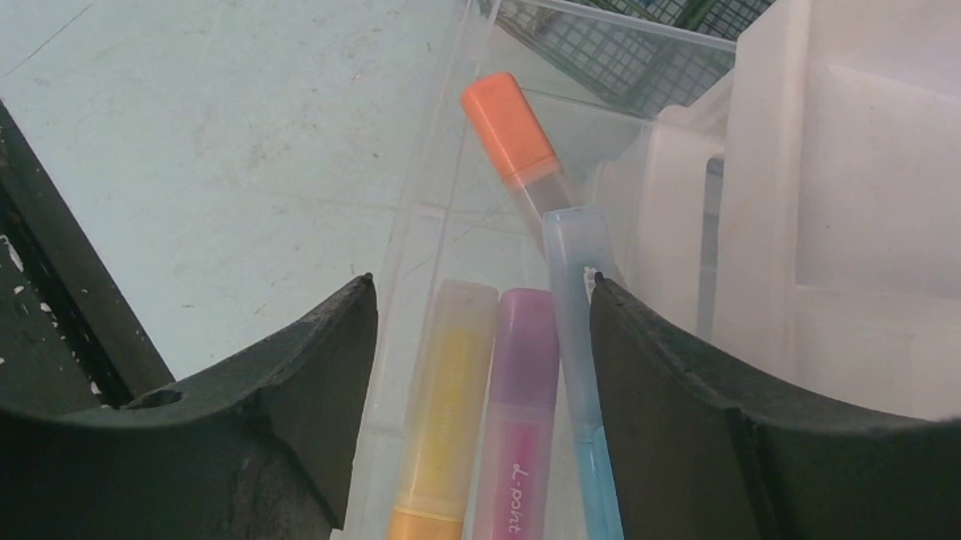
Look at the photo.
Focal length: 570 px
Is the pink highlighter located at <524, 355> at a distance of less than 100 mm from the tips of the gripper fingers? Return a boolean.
True
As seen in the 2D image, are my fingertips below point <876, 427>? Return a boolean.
False.
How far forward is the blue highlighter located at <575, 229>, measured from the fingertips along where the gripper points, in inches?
1.5 in.
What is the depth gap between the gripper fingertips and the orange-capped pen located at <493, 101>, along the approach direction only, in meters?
0.094 m.
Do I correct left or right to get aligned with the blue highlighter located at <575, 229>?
Right.
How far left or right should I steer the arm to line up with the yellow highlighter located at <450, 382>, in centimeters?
Left: 1.1 cm.
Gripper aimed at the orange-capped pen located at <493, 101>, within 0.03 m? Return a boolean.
True
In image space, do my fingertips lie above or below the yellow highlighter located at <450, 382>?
Above.
